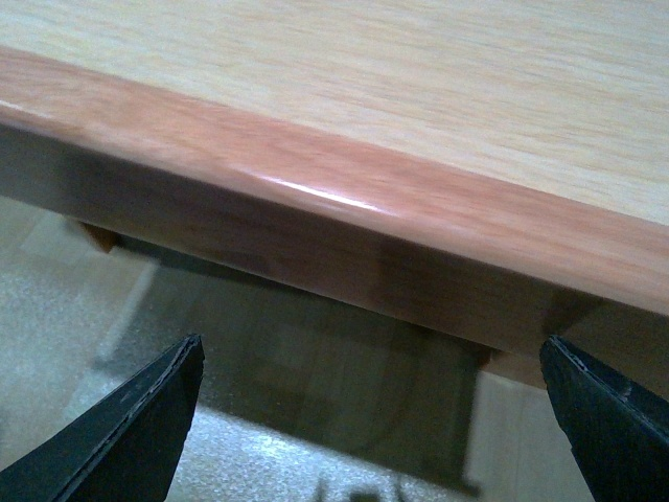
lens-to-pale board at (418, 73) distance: 12.9 cm
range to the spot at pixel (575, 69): 13.6 cm
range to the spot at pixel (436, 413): 68.6 cm
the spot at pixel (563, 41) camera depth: 14.3 cm
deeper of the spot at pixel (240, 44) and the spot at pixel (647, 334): the spot at pixel (240, 44)
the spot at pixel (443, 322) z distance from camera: 11.2 cm
